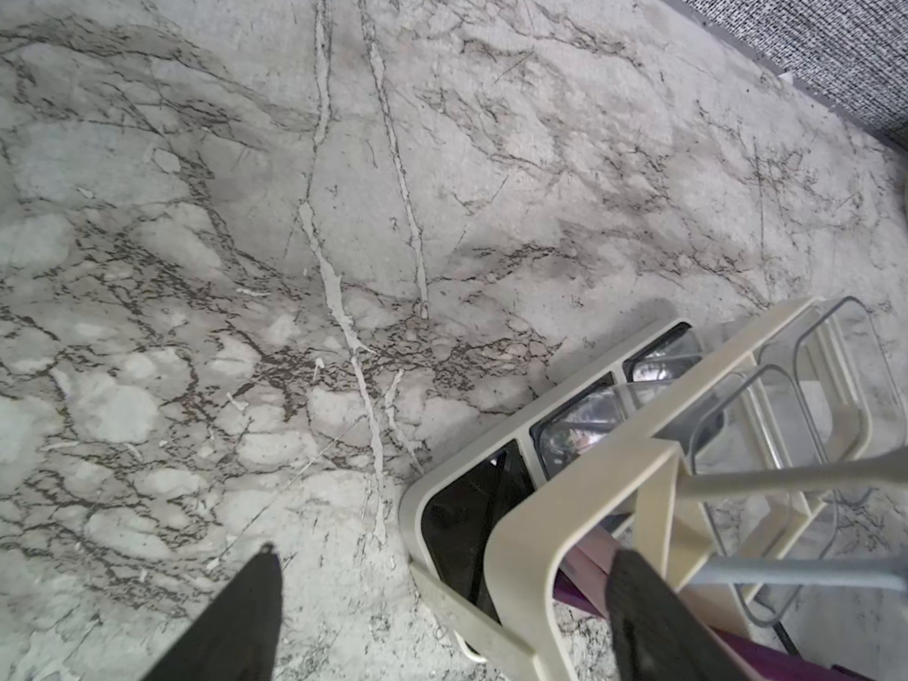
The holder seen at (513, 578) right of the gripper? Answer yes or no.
yes
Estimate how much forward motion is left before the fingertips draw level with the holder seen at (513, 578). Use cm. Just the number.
3.3
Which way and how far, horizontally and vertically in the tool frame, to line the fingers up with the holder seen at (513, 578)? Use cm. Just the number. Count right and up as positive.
(2.3, -4.8)
